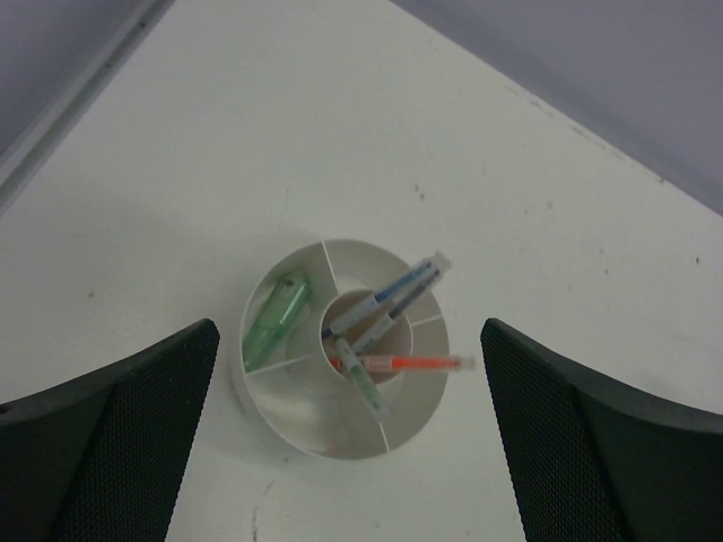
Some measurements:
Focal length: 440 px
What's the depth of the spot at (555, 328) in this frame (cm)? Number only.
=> 48.4
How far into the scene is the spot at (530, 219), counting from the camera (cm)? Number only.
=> 51.9
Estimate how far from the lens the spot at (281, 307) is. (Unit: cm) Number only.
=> 31.6
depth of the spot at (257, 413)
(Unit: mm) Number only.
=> 300
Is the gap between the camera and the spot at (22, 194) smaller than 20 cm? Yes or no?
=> No
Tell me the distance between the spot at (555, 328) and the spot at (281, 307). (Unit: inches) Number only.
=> 12.5
